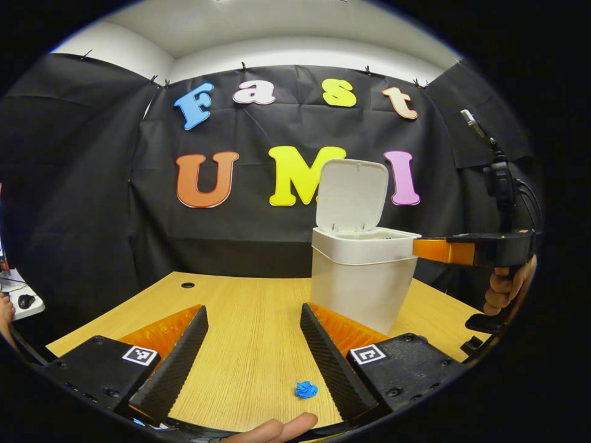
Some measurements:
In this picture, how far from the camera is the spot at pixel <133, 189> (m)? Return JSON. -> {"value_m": 0.667}
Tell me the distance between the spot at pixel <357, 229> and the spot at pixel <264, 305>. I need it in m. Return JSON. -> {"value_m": 0.359}
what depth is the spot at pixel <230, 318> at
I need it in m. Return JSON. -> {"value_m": 0.432}
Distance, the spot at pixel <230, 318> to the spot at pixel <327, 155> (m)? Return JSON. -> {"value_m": 0.773}
